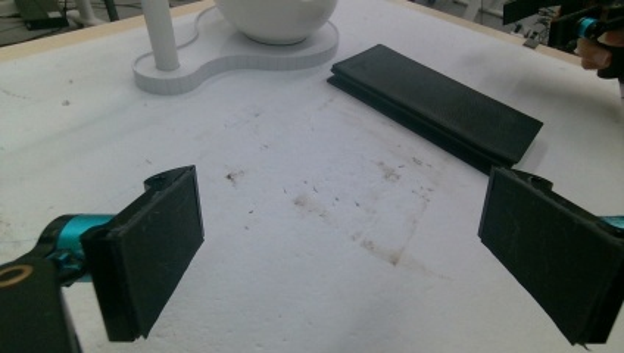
How far are the black case at (443, 103) and the point at (402, 203) from each other, in centimeters? A rough figure will do. Number only.
Answer: 13
What's the as-the-crow-flies distance from the point at (596, 247) to the point at (227, 330), in centimeters? A rough figure will do. Number only.
Answer: 14
What's the camera depth reading for the point at (402, 203), in centimeters? A rough figure will do. Number only.
Answer: 22
What's the z-distance of the black case at (443, 103) from the camera, in centimeters? A rough figure will do. Number only.
Answer: 29
please estimate depth for the point at (559, 239)
Use centimeters. A rough figure will do. Number only.
Answer: 7
Camera distance of the point at (370, 212), in centimeters? A rough figure will do. Number only.
Answer: 21
